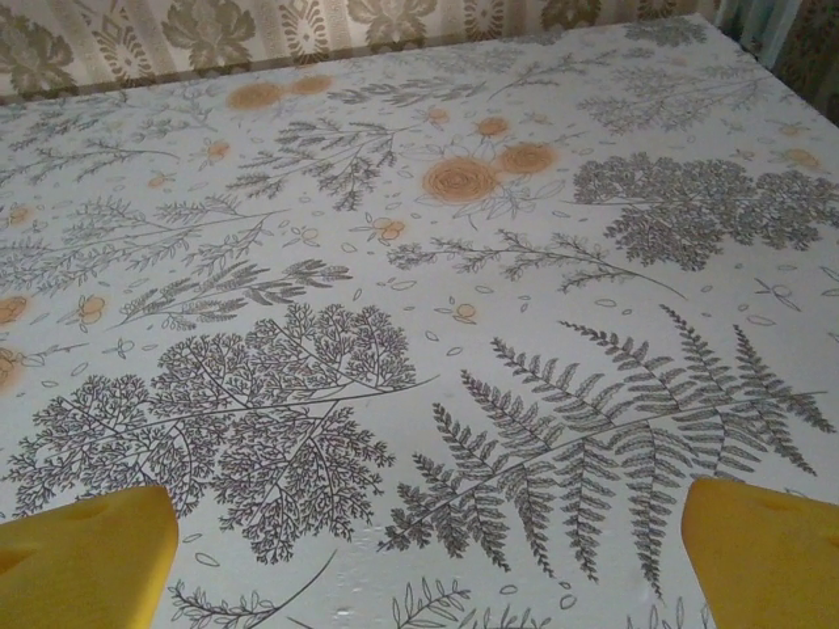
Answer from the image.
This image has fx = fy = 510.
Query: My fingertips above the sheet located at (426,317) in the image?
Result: no
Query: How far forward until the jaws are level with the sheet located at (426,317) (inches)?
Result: around 5 inches
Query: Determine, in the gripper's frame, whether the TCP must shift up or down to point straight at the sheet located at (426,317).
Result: down
